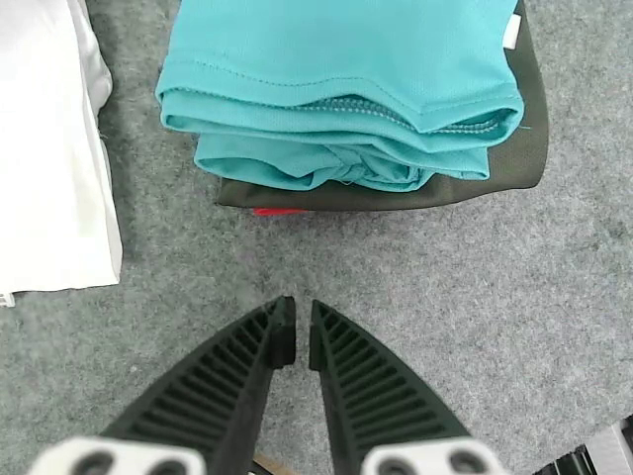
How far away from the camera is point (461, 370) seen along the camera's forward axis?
0.801ft

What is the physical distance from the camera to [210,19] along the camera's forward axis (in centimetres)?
18.2

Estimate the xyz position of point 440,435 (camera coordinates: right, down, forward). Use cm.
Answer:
(2.1, 3.7, 8.3)

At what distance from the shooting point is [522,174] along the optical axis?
21.1cm

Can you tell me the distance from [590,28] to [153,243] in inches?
11.67

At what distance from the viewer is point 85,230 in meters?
0.198

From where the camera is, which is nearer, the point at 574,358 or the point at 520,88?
the point at 520,88

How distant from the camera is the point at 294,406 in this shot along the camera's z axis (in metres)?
0.223

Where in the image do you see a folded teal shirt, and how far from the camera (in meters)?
(336,58), 0.180 meters

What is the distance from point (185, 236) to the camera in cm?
22.0

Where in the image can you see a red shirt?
[272, 212]

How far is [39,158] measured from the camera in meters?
0.198

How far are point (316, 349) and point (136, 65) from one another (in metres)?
0.179

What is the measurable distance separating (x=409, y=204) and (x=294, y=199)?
2.20 inches

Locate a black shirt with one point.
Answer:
(396,198)

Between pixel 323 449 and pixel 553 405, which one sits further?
pixel 553 405

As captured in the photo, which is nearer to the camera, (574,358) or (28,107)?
(28,107)

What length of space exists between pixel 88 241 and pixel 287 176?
3.64 inches

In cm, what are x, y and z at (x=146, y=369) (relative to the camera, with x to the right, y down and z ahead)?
(-8.4, 6.2, 21.1)

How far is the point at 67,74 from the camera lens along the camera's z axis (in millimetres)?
198
